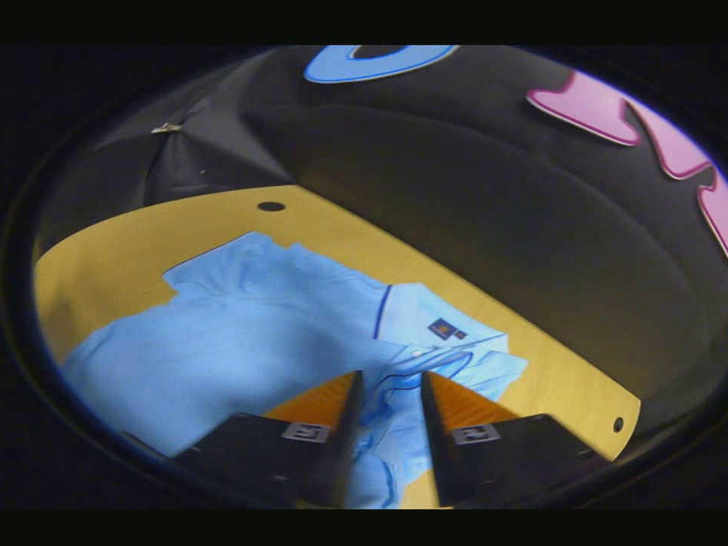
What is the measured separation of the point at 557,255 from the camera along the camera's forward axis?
23.7 cm

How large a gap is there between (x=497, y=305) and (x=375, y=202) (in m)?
0.323

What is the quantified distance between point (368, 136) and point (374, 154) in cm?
4.4

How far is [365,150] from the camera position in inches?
14.55

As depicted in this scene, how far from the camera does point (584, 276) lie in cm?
21.4

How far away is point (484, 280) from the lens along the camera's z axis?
37.0 cm

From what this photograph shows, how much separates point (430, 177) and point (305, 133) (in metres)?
0.327

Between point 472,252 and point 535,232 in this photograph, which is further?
point 472,252

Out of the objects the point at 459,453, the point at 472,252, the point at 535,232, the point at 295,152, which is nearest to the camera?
the point at 459,453

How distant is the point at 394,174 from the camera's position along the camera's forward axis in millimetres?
362

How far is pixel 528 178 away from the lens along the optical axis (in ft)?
0.675

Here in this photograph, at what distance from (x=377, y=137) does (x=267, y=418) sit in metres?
0.434

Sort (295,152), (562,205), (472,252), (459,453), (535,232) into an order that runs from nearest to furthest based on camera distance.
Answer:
(459,453)
(562,205)
(535,232)
(472,252)
(295,152)

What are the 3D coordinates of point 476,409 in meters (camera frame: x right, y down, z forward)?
(0.053, 0.075, 0.082)

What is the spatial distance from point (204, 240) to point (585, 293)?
63.6cm

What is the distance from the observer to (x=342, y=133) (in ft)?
1.225

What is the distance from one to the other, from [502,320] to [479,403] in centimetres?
31.2

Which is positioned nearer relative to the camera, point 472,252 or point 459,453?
point 459,453

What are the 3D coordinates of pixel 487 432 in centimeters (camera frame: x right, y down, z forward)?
(4.4, 6.8, 5.5)

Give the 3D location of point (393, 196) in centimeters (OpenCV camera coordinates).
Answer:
(5.1, -15.9, 39.7)

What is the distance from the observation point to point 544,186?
0.643 feet

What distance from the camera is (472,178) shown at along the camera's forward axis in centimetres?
26.8

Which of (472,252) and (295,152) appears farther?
(295,152)
